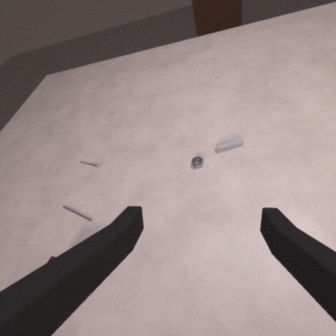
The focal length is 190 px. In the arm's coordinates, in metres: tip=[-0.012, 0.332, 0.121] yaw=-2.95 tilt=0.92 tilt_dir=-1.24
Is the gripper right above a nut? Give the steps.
Nut: at (196, 160)
Where the gripper would land if lowered straight down: (226, 271)
Gap right in the image ≈ -0.041 m
Gap up in the image ≈ 0.180 m
Image right, in the arm's axes = (cos(yaw), sin(yaw)) = (cos(-2.95), sin(-2.95)) = (-0.982, -0.190)
Image up, in the arm's axes = (-sin(yaw), cos(yaw)) = (0.190, -0.982)
Move = gap right × image right + gap up × image up = -0.041 × (-0.982, -0.190) + 0.180 × (0.190, -0.982) = (0.074, -0.169) m
New position = tip + move = (-0.012, 0.332) + (0.074, -0.169) = (0.062, 0.163) m
Length of the move = √(0.074² + (-0.169)²) = 0.184 m
Lined up (within 0.02 m)? 0.184 ≥ 0.02, so no
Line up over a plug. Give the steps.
Plug: at (229, 144)
Where the gripper would land if lowered straight down: (226, 271)
Gap right in the image ≈ 0.020 m
Gap up in the image ≈ 0.201 m
Image right, in the arm's axes = (cos(yaw), sin(yaw)) = (cos(-2.95), sin(-2.95)) = (-0.982, -0.190)
Image up, in the arm's axes = (-sin(yaw), cos(yaw)) = (0.190, -0.982)
Move = gap right × image right + gap up × image up = 0.020 × (-0.982, -0.190) + 0.201 × (0.190, -0.982) = (0.019, -0.201) m
New position = tip + move = (-0.012, 0.332) + (0.019, -0.201) = (0.007, 0.131) m
Length of the move = √(0.019² + (-0.201)²) = 0.202 m
Lined up already (within 0.02 m)? 0.202 ≥ 0.02, so no
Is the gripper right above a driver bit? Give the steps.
Driver bit: at (77, 213)
Where the gripper would land if lowered straight down: (226, 271)
Gap right in the image ≈ -0.255 m
Gap up in the image ≈ 0.091 m
Image right, in the arm's axes = (cos(yaw), sin(yaw)) = (cos(-2.95), sin(-2.95)) = (-0.982, -0.190)
Image up, in the arm's axes = (-sin(yaw), cos(yaw)) = (0.190, -0.982)
Move = gap right × image right + gap up × image up = -0.255 × (-0.982, -0.190) + 0.091 × (0.190, -0.982) = (0.268, -0.041) m
New position = tip + move = (-0.012, 0.332) + (0.268, -0.041) = (0.256, 0.291) m
Length of the move = √(0.268² + (-0.041)²) = 0.271 m
Lined up (within 0.02 m)? 0.271 ≥ 0.02, so no
